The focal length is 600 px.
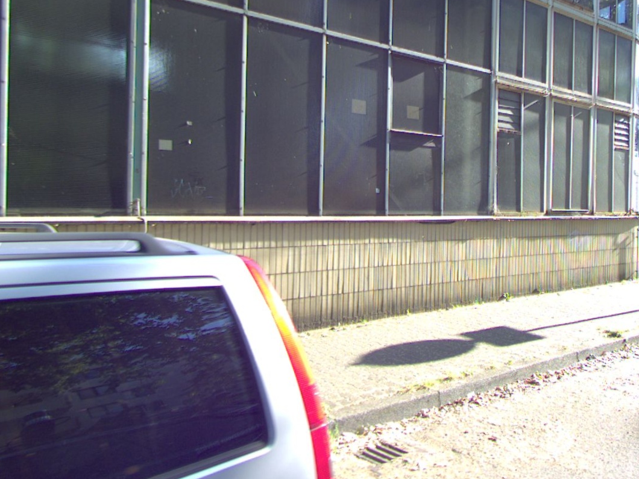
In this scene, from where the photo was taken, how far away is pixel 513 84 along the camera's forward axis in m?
8.31

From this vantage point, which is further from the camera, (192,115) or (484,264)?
(484,264)

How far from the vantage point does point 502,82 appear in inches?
323

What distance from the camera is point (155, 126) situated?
5256 mm

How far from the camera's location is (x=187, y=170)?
214 inches

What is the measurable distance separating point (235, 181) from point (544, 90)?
5.40 metres

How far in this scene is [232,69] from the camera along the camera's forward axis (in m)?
5.65

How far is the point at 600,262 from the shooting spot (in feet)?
32.5

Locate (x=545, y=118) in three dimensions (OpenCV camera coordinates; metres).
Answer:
(3.44, -1.78, 8.95)

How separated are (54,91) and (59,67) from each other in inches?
7.5

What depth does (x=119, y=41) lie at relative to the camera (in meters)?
5.00

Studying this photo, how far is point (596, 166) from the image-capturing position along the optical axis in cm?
983

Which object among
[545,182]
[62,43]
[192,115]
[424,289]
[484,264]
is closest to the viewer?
[62,43]

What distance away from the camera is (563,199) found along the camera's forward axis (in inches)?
365

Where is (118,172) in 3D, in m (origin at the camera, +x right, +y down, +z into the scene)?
(-1.69, -0.54, 5.04)

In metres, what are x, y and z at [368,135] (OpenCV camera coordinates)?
(0.56, -1.14, 6.74)

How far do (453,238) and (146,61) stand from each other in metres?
4.29

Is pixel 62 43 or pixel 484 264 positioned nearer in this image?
pixel 62 43

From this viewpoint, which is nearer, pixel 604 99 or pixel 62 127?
pixel 62 127

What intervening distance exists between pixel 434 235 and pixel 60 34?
4.64 metres

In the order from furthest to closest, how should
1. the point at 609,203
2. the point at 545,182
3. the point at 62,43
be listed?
1. the point at 609,203
2. the point at 545,182
3. the point at 62,43

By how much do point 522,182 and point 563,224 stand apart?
3.85ft

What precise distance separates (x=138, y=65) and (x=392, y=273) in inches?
140
